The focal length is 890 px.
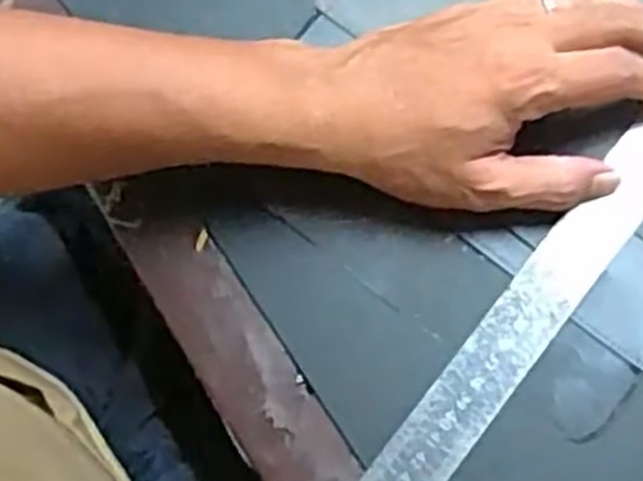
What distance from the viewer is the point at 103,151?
370 millimetres

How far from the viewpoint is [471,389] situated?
370 mm

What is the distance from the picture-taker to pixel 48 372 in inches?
18.29

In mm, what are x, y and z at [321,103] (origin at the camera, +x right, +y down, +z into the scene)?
(1, -55, 360)

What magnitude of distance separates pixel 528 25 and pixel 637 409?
16.5 cm

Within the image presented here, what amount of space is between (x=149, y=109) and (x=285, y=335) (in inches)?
4.39

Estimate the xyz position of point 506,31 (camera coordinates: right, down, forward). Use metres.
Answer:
(0.075, -0.085, 0.350)

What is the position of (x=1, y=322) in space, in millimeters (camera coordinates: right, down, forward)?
(-156, 39, 478)

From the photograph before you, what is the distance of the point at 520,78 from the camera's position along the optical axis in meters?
0.342

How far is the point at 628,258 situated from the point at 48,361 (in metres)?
0.290

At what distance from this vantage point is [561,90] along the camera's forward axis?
0.346 metres

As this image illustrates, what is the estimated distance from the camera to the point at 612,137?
1.266 ft

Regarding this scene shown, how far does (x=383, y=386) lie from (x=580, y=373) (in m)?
0.083

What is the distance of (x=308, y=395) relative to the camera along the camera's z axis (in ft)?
1.259

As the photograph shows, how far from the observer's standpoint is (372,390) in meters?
0.379

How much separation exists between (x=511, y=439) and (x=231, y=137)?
0.166m

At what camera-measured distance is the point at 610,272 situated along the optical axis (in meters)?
0.373

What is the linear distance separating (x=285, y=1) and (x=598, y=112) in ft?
0.523
